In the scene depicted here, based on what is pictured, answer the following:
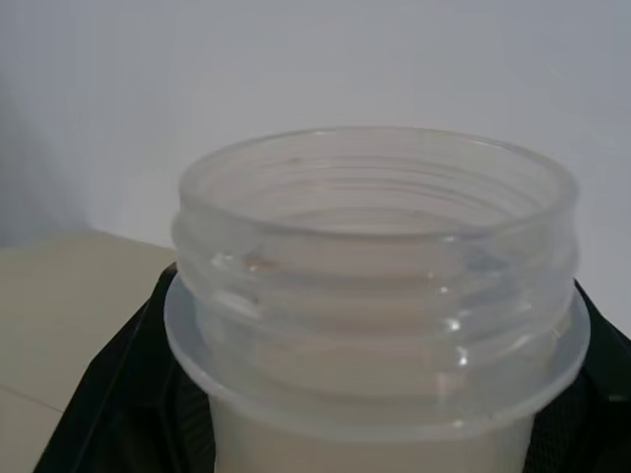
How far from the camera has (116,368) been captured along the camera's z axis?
0.063m

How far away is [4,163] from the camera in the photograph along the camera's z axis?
84.0 centimetres

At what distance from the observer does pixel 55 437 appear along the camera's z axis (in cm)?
5.9

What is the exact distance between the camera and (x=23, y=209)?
0.855m

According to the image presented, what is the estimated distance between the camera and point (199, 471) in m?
0.067

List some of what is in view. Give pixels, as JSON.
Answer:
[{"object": "clear threaded-mouth container", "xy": [373, 289]}]

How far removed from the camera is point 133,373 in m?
0.062

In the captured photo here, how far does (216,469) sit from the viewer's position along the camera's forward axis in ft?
0.238
